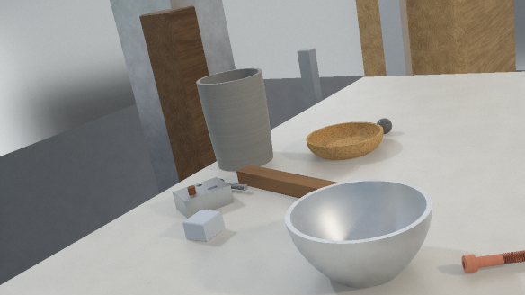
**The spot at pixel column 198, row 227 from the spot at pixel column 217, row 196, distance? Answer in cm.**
approx. 8.9 cm

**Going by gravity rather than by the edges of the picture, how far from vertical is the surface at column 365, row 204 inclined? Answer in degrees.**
approx. 22 deg

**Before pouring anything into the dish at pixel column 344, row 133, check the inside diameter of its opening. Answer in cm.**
approx. 10.6 cm

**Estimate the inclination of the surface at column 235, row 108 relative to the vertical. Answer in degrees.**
approx. 2 deg

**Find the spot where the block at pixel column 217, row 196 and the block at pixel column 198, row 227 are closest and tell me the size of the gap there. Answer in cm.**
approx. 3.5 cm

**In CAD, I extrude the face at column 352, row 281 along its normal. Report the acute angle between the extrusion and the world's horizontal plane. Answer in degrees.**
approx. 38 deg

